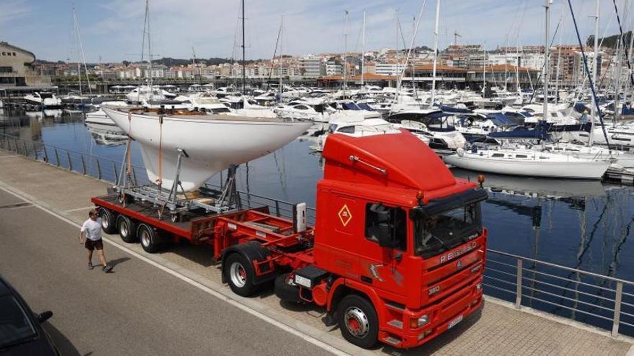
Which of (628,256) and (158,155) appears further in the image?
(628,256)

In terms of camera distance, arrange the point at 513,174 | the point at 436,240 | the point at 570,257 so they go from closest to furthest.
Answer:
1. the point at 436,240
2. the point at 570,257
3. the point at 513,174

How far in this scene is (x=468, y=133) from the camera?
43.4 meters

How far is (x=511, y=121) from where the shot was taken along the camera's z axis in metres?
48.2

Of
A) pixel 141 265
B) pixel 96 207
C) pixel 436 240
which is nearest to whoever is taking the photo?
pixel 436 240

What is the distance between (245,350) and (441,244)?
132 inches

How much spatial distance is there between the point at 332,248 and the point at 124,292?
4.61 m

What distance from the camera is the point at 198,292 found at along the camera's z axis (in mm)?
9812

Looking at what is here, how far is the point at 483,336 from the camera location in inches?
316

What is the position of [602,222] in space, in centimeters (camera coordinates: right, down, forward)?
(1321, 208, 2309)

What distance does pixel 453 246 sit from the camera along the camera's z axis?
23.9 ft

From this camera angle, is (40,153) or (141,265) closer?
(141,265)

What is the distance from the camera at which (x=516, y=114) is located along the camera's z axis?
5119cm

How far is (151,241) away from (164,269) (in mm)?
1235

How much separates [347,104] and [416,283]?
2393 inches

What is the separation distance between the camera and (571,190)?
29.3m

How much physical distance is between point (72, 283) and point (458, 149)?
29.2 m

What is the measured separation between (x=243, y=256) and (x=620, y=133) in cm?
3898

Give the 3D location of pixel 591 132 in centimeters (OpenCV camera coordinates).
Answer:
(1874, -310, 3397)

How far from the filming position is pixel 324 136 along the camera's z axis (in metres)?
44.9

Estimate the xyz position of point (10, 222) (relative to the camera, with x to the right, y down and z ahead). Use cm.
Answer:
(-926, 134, 1508)

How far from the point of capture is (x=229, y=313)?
29.1ft

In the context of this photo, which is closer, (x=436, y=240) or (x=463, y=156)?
(x=436, y=240)
